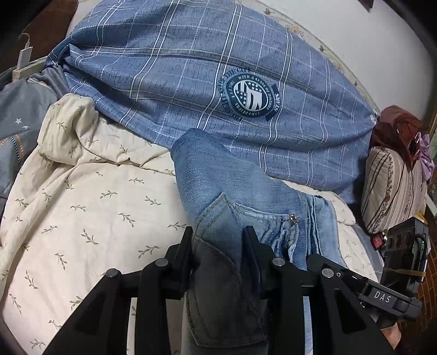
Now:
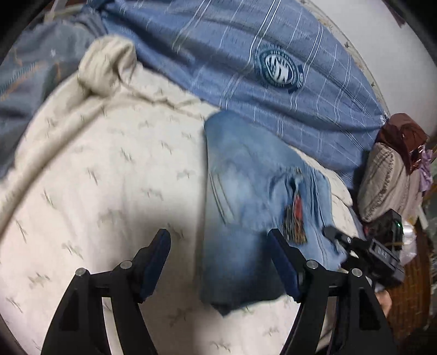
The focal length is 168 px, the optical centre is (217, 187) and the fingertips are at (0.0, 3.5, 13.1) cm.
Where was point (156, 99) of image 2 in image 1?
[119, 161]
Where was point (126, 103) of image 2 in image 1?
[90, 170]
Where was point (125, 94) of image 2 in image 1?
[87, 160]
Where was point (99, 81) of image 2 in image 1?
[58, 152]
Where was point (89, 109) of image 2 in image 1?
[53, 185]
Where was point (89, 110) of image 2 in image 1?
[53, 186]
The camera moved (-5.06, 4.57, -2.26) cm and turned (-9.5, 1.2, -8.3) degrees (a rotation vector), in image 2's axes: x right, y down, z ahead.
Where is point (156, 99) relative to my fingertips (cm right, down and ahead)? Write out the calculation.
In image 1: (119, 161)
Lens distortion: too large to triangulate
Estimated depth ≈ 24.9 cm
Right of the camera ≈ -10.7 cm
Down from the camera ≈ -15.3 cm
From the fingertips = (right, down, depth) − fingertips = (-10.7, -15.3, 24.9) − (0.0, 3.5, 13.1) = (-10.7, -18.8, 11.8) cm
Between the fingers? no
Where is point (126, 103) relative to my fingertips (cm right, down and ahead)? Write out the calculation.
In image 1: (90, 170)
Lens distortion: too large to triangulate
Estimated depth ≈ 21.4 cm
Right of the camera ≈ -14.5 cm
Down from the camera ≈ -13.4 cm
From the fingertips = (right, down, depth) − fingertips = (-14.5, -13.4, 21.4) − (0.0, 3.5, 13.1) = (-14.5, -16.9, 8.3) cm
Between the fingers? no
